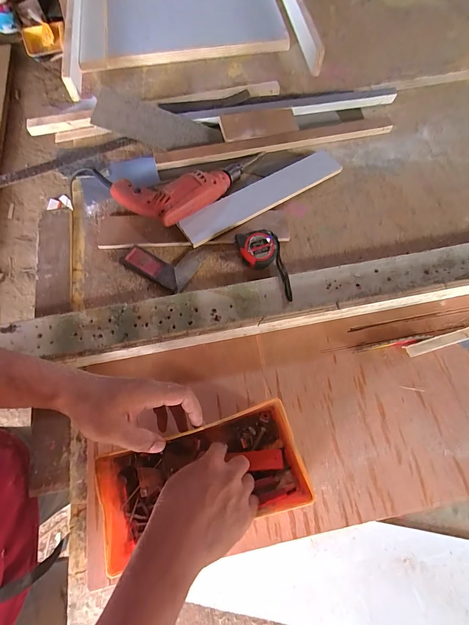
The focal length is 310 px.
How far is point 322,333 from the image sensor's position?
0.508m

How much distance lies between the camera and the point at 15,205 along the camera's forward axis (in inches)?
66.42

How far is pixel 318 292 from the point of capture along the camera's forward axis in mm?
526

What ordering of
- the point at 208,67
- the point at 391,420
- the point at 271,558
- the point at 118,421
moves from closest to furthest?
the point at 118,421, the point at 271,558, the point at 391,420, the point at 208,67

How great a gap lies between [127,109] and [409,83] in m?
0.681

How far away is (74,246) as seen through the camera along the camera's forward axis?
58.2 centimetres

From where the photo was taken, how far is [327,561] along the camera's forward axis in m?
0.392

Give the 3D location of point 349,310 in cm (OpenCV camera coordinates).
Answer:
(18.5, -0.4, 49.5)

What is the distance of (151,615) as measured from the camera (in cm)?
24.5

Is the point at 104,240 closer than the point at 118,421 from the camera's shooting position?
No

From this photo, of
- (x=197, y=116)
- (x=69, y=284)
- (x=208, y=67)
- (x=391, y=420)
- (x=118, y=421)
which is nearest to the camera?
(x=118, y=421)

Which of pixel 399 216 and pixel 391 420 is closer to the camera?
pixel 391 420

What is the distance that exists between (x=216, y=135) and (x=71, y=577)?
800 millimetres

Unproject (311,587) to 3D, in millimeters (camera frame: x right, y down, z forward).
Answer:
(96, 343, 383)

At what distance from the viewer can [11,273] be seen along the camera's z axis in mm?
1500

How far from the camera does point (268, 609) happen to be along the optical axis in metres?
0.377

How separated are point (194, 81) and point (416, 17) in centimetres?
68.1

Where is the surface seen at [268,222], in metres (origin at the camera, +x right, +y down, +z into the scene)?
(0.065, -0.173, 0.593)

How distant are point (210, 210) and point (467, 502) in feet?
1.986

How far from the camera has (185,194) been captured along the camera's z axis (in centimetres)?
55.4

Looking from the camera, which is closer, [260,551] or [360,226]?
[260,551]

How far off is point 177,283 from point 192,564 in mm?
389

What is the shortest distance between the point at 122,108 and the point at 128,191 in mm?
235
